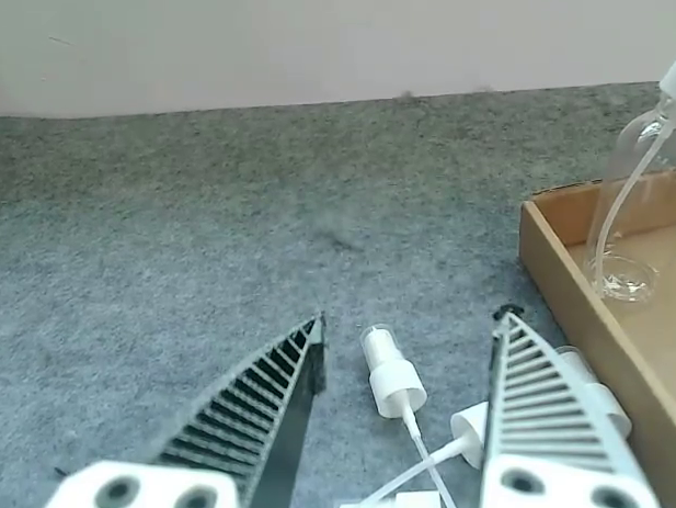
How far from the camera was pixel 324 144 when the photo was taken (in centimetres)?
40.5

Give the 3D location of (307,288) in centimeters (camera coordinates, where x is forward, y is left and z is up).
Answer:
(29.3, 1.8, -2.0)

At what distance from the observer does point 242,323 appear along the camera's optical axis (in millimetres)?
281

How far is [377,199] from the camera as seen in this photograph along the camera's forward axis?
34.5cm

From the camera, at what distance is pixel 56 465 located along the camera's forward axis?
234 millimetres

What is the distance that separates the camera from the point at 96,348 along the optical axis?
0.283 m

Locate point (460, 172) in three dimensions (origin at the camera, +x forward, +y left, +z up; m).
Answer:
(0.353, -0.088, 0.058)

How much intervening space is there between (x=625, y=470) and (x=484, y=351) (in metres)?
0.175

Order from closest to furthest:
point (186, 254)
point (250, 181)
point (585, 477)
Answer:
1. point (585, 477)
2. point (186, 254)
3. point (250, 181)

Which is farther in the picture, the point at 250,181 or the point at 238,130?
the point at 238,130

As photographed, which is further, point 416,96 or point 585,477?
point 416,96

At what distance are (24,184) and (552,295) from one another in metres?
0.421

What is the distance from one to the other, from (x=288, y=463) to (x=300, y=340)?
0.099ft

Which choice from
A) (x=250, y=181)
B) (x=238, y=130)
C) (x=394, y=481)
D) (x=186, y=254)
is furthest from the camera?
(x=238, y=130)

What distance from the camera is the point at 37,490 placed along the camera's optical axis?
0.226 meters

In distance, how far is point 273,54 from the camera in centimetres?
43.7

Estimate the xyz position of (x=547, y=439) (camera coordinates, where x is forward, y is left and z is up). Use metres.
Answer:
(0.083, -0.035, -0.031)

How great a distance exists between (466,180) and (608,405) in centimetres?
19.0

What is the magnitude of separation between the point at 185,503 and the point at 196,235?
284 millimetres

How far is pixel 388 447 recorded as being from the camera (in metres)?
0.218

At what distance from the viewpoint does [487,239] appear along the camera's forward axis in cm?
30.1

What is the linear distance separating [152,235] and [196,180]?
0.214ft

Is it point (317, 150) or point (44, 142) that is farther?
point (44, 142)
